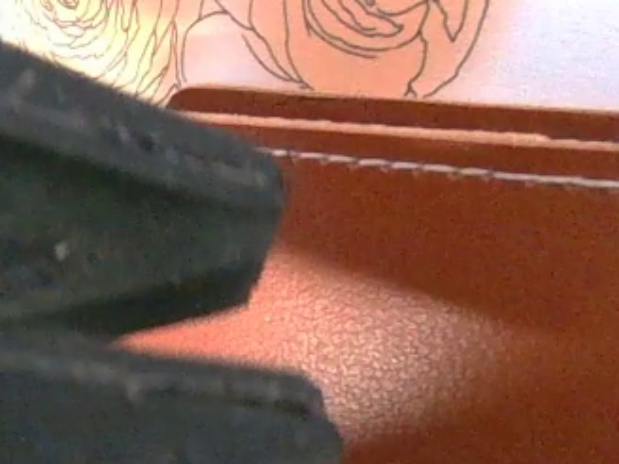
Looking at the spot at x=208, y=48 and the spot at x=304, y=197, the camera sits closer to the spot at x=304, y=197.
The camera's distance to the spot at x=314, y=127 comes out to 7.4 centimetres.
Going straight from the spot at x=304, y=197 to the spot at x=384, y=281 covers 1.0 centimetres.
